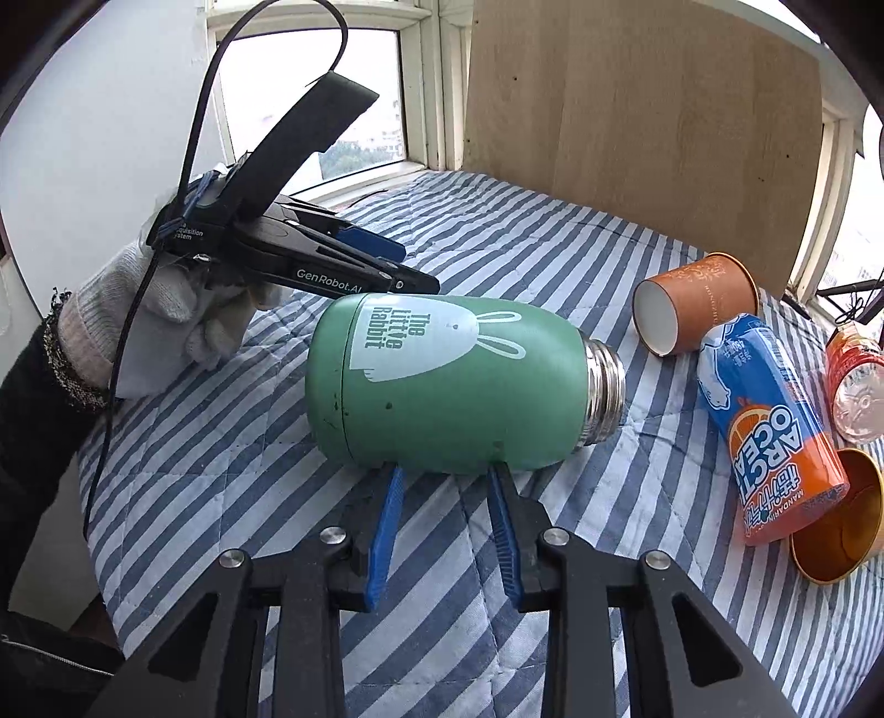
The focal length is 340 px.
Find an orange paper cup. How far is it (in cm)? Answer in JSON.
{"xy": [677, 305], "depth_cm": 16.7}
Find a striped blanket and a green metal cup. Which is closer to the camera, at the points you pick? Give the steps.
Striped blanket: at (216, 464), depth ~ 15.7 cm
Green metal cup: at (452, 385), depth ~ 11.3 cm
Compare the depths: 11.3 < 15.7
Closer to the camera: green metal cup
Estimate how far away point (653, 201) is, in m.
0.347
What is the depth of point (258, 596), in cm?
6.1
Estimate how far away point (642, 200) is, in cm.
35.8
